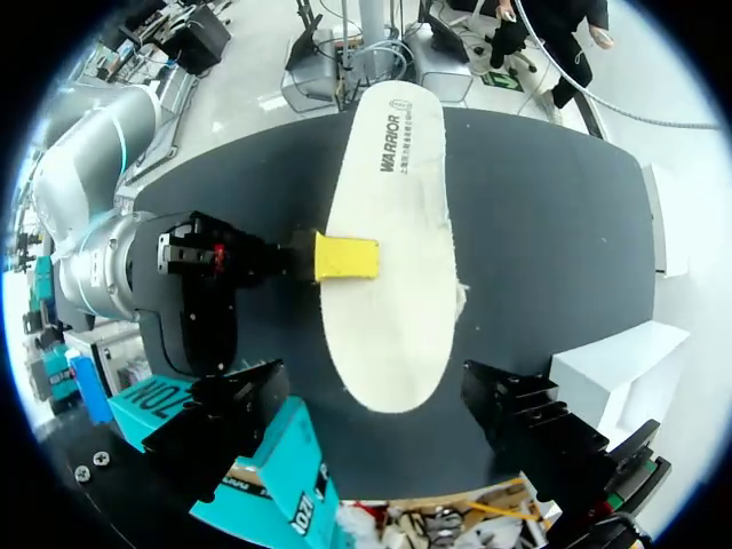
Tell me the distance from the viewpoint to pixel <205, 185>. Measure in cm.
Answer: 30.6cm
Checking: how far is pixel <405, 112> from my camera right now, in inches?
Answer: 5.8in
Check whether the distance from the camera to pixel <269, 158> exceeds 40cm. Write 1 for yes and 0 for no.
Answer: 0
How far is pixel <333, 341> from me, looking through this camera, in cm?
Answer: 14.7cm
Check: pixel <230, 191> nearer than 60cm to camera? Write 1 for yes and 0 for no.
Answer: 1
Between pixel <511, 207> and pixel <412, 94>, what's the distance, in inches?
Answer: 8.3in
